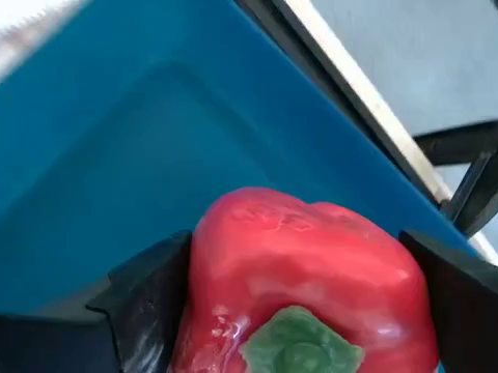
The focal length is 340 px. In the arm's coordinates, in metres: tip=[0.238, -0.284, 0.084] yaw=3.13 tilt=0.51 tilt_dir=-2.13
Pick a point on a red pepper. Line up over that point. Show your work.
Red pepper: at (308, 280)
Where the gripper would land: (298, 246)
Gap right in the image ≈ -0.008 m (measured parallel to the ground, though from here the point appears right of the landing spot)
Gap up in the image ≈ -0.006 m
Image right, in the arm's axes = (cos(yaw), sin(yaw)) = (cos(3.13), sin(3.13)) = (-1.000, 0.012)
Image up, in the arm's axes = (-sin(yaw), cos(yaw)) = (-0.012, -1.000)
Move = gap right × image right + gap up × image up = -0.008 × (-1.000, 0.012) + (-0.006) × (-0.012, -1.000) = (0.008, 0.006) m
New position = tip + move = (0.238, -0.284) + (0.008, 0.006) = (0.246, -0.278) m
Distance to move = √(0.008² + 0.006²) = 0.010 m
Lined up before the move (within 0.02 m)? 0.010 < 0.02, so yes
